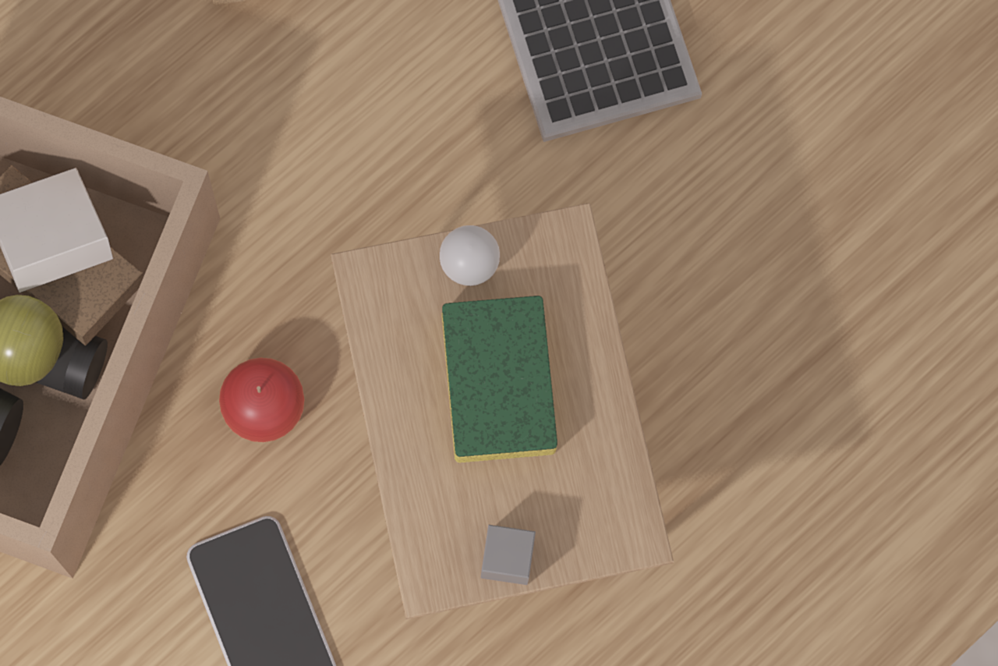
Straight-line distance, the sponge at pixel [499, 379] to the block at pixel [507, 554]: 13 cm.
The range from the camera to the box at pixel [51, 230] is 188 cm.
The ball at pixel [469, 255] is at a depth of 180 cm.
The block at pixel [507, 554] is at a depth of 176 cm.
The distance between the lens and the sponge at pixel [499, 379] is 180 cm.
